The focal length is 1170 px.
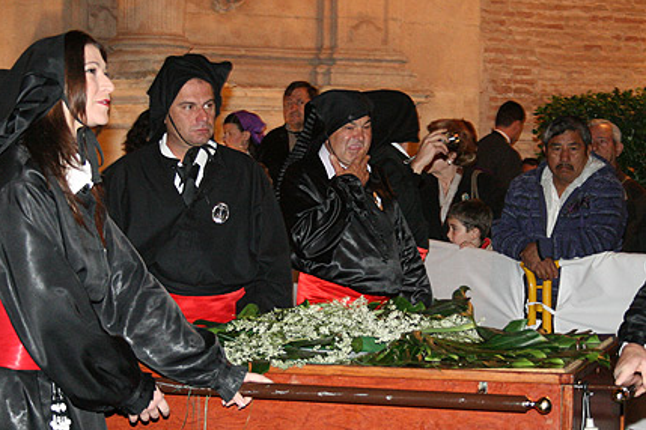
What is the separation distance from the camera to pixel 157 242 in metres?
5.08

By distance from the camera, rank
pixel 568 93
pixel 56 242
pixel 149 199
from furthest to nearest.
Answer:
pixel 568 93, pixel 149 199, pixel 56 242

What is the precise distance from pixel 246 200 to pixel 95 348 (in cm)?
191

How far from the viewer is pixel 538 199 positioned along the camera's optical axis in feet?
22.4

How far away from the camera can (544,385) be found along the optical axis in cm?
380

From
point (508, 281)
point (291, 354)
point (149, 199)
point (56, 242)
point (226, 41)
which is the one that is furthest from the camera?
point (226, 41)

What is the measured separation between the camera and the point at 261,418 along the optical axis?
13.6 feet

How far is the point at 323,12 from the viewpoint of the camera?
1125cm

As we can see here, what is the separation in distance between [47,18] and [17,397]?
23.4 ft

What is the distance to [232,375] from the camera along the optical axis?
12.5 feet

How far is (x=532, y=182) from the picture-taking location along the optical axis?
6.91 metres

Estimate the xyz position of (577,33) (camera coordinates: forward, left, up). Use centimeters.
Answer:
(1323, -287, 205)

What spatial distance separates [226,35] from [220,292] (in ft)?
20.9

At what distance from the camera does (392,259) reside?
5.39 meters

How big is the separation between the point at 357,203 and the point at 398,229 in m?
0.26

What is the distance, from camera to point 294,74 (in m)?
11.1

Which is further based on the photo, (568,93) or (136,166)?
(568,93)

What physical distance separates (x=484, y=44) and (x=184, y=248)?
27.7 ft

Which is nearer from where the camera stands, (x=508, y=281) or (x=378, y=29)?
(x=508, y=281)

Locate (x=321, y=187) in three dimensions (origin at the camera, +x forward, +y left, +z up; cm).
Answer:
(542, 1, 13)

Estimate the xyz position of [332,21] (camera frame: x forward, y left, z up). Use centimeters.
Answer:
(1113, -9, 184)

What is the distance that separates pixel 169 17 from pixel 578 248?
4.81 metres

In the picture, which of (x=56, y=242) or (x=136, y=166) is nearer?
(x=56, y=242)
